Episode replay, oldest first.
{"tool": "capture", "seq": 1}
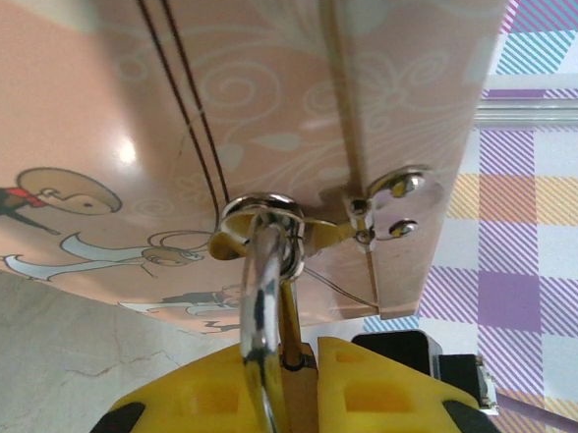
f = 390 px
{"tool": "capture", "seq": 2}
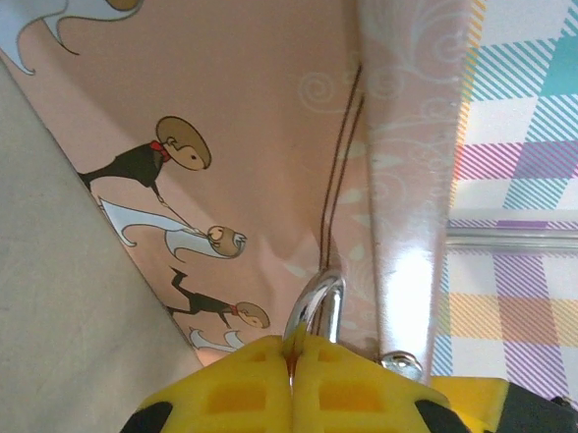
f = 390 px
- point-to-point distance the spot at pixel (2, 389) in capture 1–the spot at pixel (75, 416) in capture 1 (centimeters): 4.2
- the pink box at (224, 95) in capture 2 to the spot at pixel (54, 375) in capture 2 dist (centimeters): 7.4
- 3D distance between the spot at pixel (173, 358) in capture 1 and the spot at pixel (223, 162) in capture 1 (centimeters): 20.7
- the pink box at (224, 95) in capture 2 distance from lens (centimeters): 7.3
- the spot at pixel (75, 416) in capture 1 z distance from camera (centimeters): 16.2
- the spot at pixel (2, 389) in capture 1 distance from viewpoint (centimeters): 13.0
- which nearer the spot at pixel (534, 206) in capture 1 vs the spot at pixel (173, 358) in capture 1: spot at pixel (173, 358) in capture 1
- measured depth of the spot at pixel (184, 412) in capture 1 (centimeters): 6.4
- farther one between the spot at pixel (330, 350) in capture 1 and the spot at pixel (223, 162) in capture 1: spot at pixel (330, 350) in capture 1
